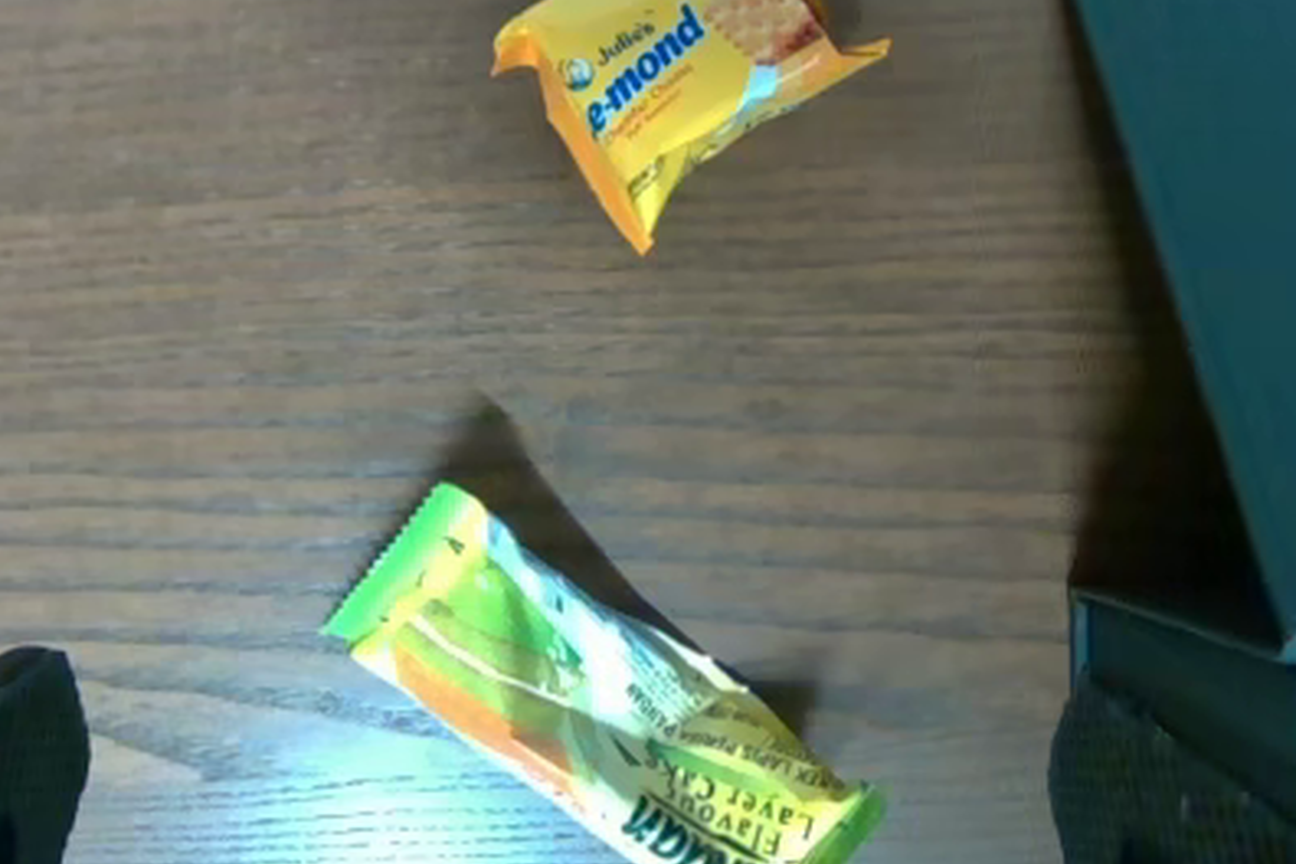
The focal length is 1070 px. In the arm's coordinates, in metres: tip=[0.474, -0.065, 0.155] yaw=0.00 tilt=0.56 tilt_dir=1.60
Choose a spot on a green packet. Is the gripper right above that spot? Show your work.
Green packet: pixel (607, 711)
Going straight down, the gripper lands at: (568, 543)
Error right in the image ≈ 0.009 m
Error up in the image ≈ -0.036 m
Image right, in the arm's axes = (cos(yaw), sin(yaw)) = (cos(0.00), sin(0.00)) = (1.000, 0.000)
Image up, in the arm's axes = (-sin(yaw), cos(yaw)) = (0.000, 1.000)
Move = error right × image right + error up × image up = 0.009 × (1.000, 0.000) + (-0.036) × (0.000, 1.000) = (0.009, -0.036) m
New position = tip + move = (0.474, -0.065) + (0.009, -0.036) = (0.483, -0.101) m
Length of the move = √(0.009² + (-0.036)²) = 0.037 m
Lined up (within 0.02 m)? 0.037 ≥ 0.02, so no
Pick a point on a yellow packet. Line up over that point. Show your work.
Yellow packet: pixel (679, 50)
Going straight down, the gripper lands at: (568, 543)
Error right in the image ≈ 0.023 m
Error up in the image ≈ 0.110 m
Image right, in the arm's axes = (cos(yaw), sin(yaw)) = (cos(0.00), sin(0.00)) = (1.000, 0.000)
Image up, in the arm's axes = (-sin(yaw), cos(yaw)) = (0.000, 1.000)
Move = error right × image right + error up × image up = 0.023 × (1.000, 0.000) + 0.110 × (0.000, 1.000) = (0.023, 0.110) m
New position = tip + move = (0.474, -0.065) + (0.023, 0.110) = (0.497, 0.045) m
Length of the move = √(0.023² + 0.110²) = 0.112 m
Lined up to begin with (within 0.02 m)? 0.112 ≥ 0.02, so no
